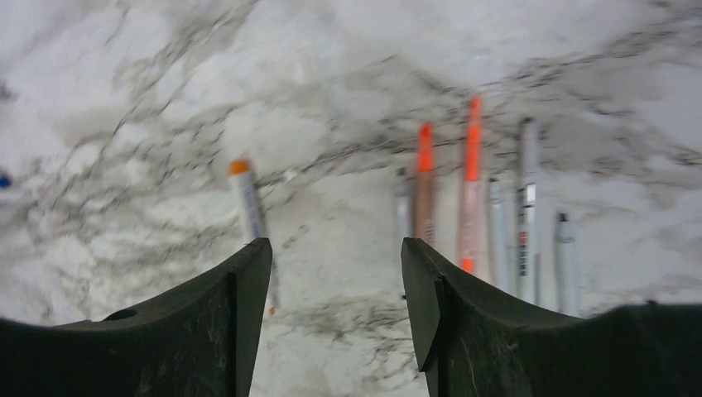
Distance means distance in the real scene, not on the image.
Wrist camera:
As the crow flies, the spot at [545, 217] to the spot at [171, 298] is 7.8 in.
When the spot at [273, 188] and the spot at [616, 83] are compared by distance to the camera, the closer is the spot at [616, 83].
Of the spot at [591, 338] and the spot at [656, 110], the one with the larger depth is the spot at [656, 110].
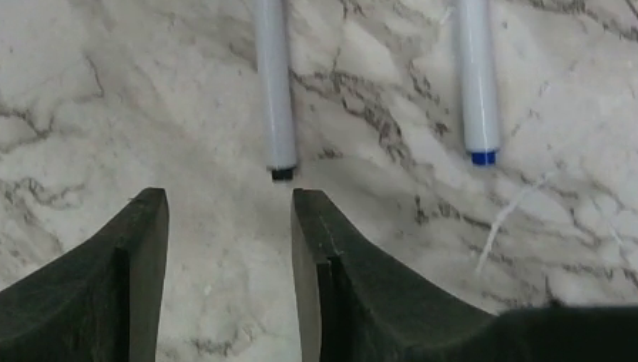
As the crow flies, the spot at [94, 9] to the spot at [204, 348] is 5.0 in.
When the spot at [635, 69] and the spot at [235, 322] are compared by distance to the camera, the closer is the spot at [635, 69].
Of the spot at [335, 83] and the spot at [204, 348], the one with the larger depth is the spot at [204, 348].
